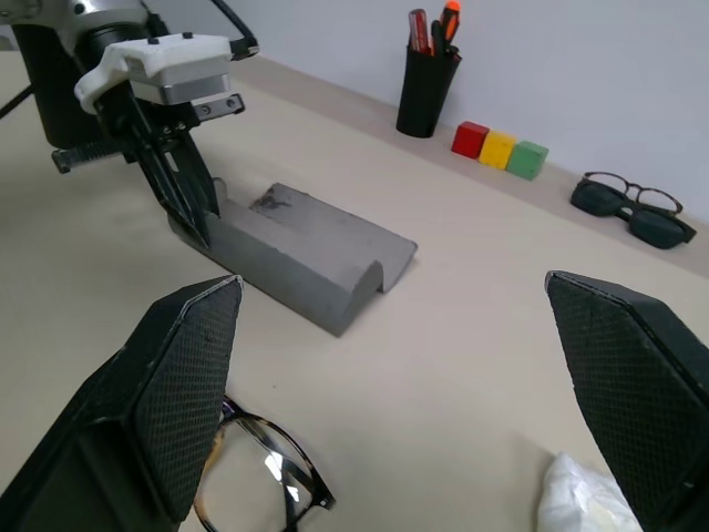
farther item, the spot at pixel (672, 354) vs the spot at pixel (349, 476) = the spot at pixel (349, 476)
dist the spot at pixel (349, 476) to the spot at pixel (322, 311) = 10.3 centimeters
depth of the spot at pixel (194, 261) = 30.7 centimeters
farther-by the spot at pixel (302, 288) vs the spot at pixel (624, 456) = 20.9 centimeters
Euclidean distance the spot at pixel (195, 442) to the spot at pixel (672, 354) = 7.6 centimeters
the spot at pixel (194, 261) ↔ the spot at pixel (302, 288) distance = 8.5 centimeters
